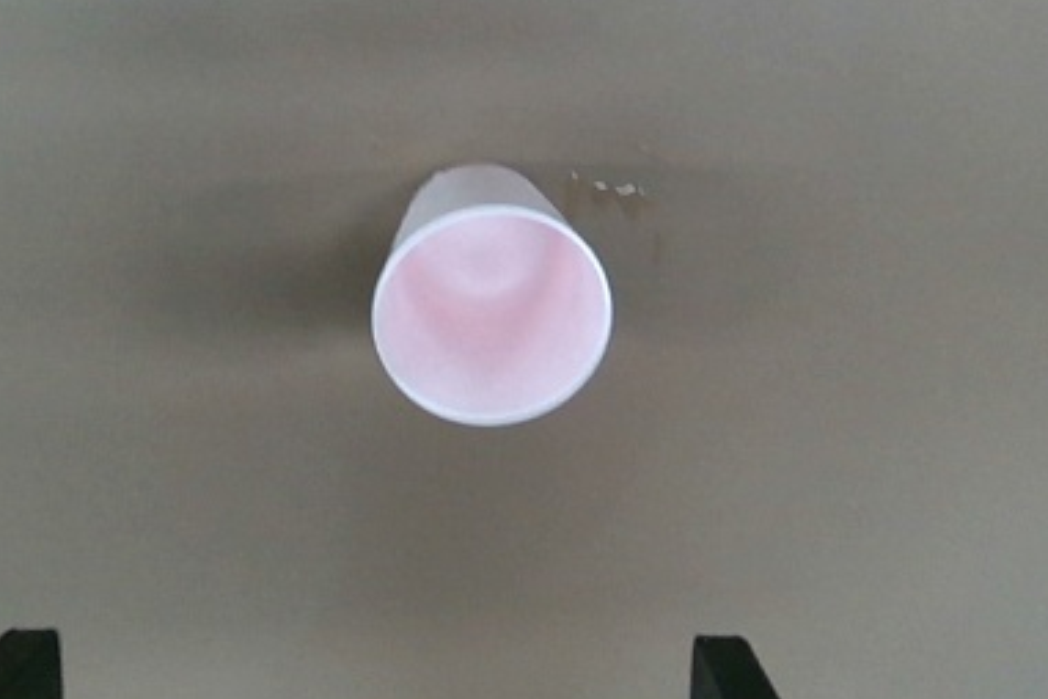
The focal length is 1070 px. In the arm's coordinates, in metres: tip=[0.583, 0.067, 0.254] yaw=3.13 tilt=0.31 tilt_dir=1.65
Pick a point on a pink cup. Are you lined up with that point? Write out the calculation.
Pink cup: pixel (490, 301)
Going straight down, the gripper lands at: (397, 154)
Gap right in the image: about 0.034 m
Gap up in the image: about -0.056 m
Image right, in the arm's axes = (cos(yaw), sin(yaw)) = (cos(3.13), sin(3.13)) = (-1.000, 0.012)
Image up, in the arm's axes = (-sin(yaw), cos(yaw)) = (-0.012, -1.000)
Move = gap right * image right + gap up * image up = 0.034 * (-1.000, 0.012) + (-0.056) * (-0.012, -1.000) = (-0.033, 0.056) m
Target = tip + move = (0.583, 0.067) + (-0.033, 0.056) = (0.550, 0.123) m
Distance to move = sqrt((-0.033)^2 + 0.056^2) = 0.065 m
Lined up (within 0.02 m)? 0.065 >= 0.02, so no
